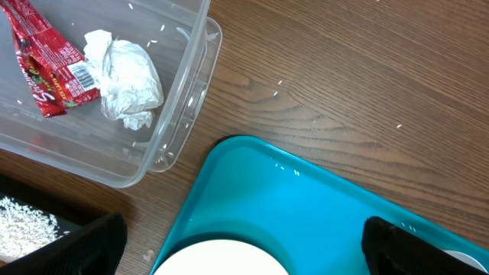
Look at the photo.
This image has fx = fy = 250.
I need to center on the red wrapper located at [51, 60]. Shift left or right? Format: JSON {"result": "left"}
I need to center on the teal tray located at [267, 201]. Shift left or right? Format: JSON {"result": "right"}
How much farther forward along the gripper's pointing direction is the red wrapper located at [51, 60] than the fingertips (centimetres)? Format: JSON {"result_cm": 17.7}
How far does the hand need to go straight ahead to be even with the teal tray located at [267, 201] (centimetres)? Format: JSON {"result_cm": 17.0}
